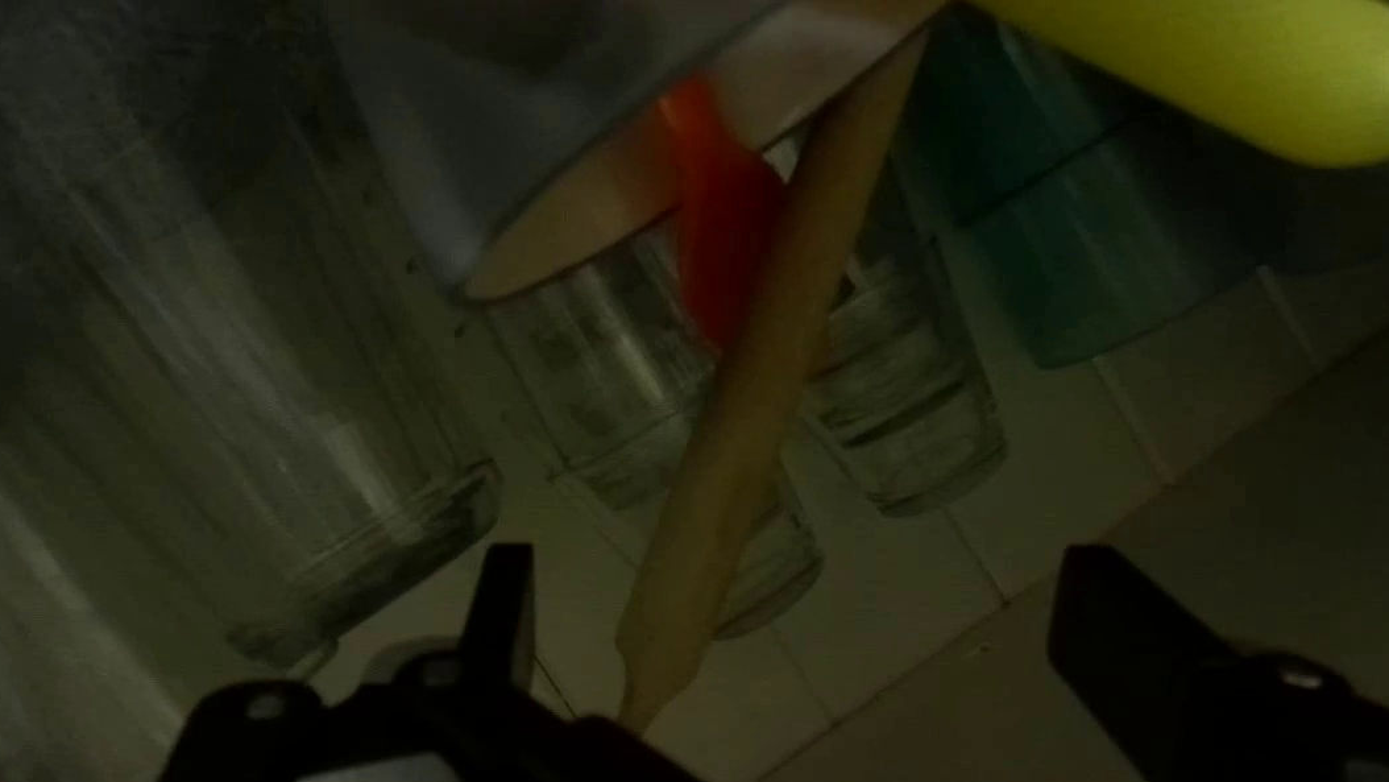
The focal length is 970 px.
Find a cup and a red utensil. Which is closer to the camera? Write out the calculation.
Cup: pixel (551, 118), depth ≈ 9.9 cm
Red utensil: pixel (728, 223), depth ≈ 18.0 cm
Depths: 9.9 < 18.0
Closer: cup
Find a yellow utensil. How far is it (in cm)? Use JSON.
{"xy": [1275, 73], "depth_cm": 8.8}
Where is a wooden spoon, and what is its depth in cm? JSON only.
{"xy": [758, 384], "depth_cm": 17.3}
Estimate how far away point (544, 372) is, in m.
0.300
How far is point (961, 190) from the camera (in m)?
0.324
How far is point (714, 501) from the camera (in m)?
0.172
